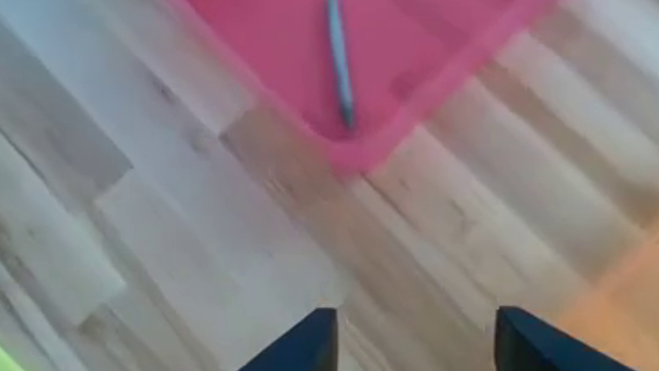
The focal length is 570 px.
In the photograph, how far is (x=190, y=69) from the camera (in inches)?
13.62

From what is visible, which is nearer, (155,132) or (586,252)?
(586,252)

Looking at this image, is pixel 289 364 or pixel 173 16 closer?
pixel 289 364

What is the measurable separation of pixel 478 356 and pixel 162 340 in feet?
0.539

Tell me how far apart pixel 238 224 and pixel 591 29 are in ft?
0.780

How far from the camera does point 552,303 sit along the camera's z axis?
29.1 cm

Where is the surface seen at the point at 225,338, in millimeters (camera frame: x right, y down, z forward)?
(-53, 79, 294)

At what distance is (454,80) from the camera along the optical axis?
33.4cm

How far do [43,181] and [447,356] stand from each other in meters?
0.243

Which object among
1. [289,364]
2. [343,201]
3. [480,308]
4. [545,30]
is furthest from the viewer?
[545,30]

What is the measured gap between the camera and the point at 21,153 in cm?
33.9

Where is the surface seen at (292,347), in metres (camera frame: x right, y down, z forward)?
(-0.005, 0.024, 0.084)

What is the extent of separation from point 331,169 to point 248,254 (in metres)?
0.065

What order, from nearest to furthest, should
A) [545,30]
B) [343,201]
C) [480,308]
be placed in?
[480,308] < [343,201] < [545,30]

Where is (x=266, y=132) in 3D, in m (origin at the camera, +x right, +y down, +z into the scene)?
(-0.035, -0.029, 0.329)

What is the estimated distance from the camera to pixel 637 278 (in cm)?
29.2

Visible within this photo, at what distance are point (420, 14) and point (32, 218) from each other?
25.0 centimetres

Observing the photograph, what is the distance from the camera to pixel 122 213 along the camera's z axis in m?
0.319

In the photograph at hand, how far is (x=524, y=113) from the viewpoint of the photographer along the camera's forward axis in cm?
32.5

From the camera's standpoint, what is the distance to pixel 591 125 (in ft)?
1.051

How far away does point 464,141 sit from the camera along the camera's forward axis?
322 mm

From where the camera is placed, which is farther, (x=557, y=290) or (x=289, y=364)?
(x=557, y=290)

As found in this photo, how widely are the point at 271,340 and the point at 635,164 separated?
22.3cm
